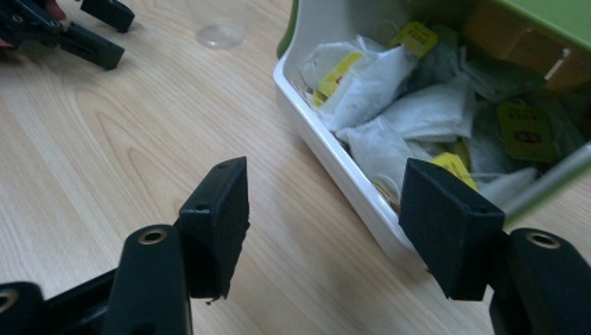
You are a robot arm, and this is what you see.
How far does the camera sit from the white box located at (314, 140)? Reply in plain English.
The white box located at (314, 140) sits 15.5 cm from the camera.

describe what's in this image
A black gripper is open over a light wooden table next to a white and green container holding packets with yellow tags, with a clear cup and other black robot parts in the background.

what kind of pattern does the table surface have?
It has a light wood-grain pattern.

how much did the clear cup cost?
Can't tell the cup's price from the photo.

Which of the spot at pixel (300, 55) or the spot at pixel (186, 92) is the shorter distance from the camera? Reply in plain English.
For the spot at pixel (300, 55) versus the spot at pixel (186, 92), closer to the camera is the spot at pixel (300, 55).

